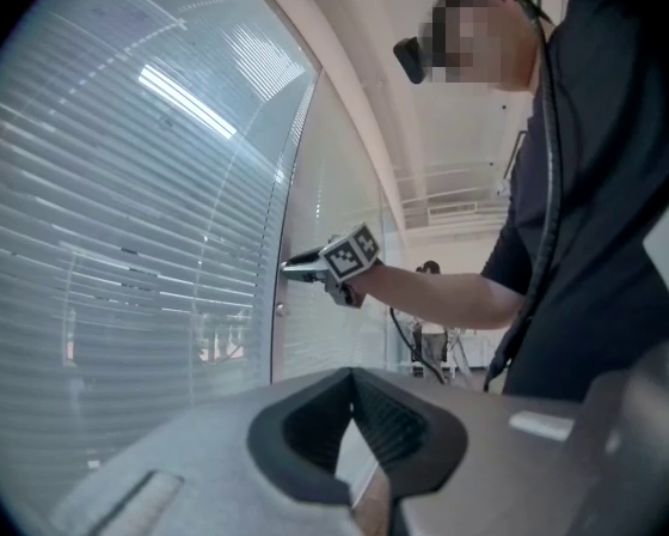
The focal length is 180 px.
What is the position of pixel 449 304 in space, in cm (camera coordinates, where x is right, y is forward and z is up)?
(18.8, 25.9, -5.8)

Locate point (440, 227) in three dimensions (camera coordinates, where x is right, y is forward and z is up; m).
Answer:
(1.898, 2.946, 0.744)

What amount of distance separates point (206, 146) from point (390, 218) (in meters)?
1.798

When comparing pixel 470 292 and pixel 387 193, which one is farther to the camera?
pixel 387 193

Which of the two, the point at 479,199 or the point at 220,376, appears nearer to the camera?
the point at 220,376

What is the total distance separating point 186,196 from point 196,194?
0.75 inches

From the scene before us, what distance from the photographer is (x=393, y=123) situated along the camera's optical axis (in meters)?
1.904

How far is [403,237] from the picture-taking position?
9.310ft

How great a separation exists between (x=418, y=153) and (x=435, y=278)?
2805 mm

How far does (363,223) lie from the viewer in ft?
1.008

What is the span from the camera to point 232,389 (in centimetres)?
26.6

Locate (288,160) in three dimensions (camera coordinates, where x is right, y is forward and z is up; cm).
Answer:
(-13.3, 47.7, 31.0)

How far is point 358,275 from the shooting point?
0.318 m

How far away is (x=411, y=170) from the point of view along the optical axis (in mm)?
2563

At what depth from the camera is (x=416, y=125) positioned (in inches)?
72.76

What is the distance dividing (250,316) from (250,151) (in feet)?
1.207

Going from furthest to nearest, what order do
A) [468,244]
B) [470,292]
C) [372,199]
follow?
[468,244]
[372,199]
[470,292]

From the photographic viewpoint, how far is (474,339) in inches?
97.27

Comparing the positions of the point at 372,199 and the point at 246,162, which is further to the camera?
the point at 372,199

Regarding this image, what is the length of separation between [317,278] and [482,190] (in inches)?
148.03

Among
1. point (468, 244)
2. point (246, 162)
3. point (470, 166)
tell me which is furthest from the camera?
point (468, 244)

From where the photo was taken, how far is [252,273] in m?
0.352

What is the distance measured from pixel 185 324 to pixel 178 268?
0.087 m
